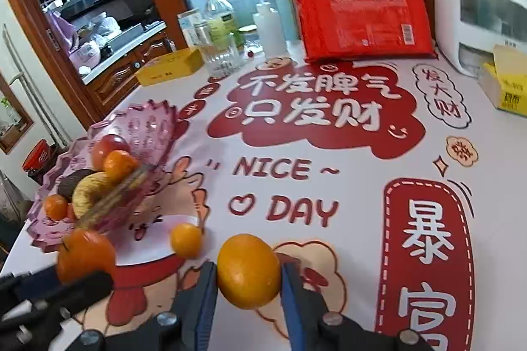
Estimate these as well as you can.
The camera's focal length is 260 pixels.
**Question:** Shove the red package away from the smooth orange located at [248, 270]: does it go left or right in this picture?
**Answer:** right

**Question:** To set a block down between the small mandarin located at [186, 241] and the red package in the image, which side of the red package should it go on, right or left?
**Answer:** left

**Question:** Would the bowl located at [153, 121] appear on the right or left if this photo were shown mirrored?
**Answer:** right

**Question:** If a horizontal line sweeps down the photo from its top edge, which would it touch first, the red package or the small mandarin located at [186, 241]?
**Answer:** the red package

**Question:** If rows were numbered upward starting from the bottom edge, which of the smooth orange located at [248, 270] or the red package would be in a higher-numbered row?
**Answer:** the red package

